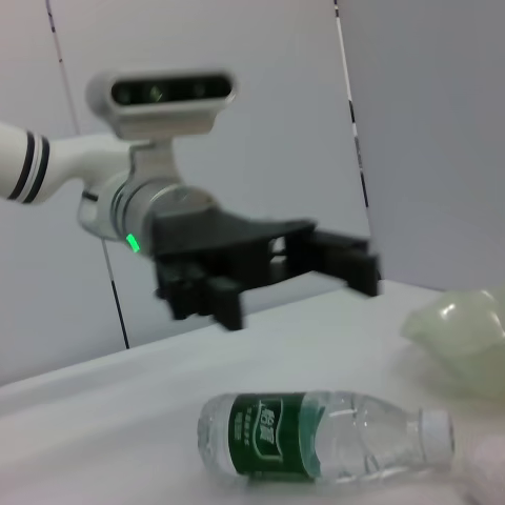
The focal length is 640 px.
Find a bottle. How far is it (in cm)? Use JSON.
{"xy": [327, 437], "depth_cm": 42.8}
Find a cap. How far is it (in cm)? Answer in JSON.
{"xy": [438, 437], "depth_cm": 41.4}
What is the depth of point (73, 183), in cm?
87.5
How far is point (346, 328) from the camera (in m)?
0.792
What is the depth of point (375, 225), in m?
0.979
